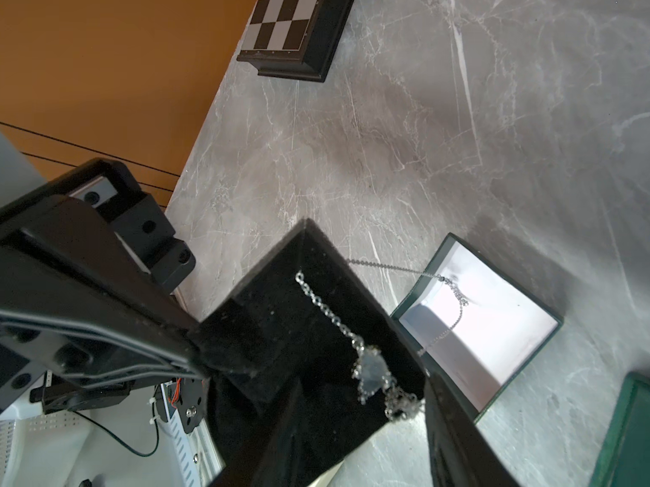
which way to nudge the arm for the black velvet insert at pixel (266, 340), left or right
left
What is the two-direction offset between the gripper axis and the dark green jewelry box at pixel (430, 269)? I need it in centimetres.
right by 5.2, down by 4.5
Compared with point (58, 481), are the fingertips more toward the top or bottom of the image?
Top.
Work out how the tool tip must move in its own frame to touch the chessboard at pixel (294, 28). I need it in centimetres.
left by 8.7, up by 13.2, forward by 34.5
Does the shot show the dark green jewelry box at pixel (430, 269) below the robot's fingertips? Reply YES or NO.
NO.
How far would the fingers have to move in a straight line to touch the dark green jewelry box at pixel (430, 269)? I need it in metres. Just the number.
0.147
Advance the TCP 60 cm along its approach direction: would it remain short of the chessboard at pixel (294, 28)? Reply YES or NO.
NO.
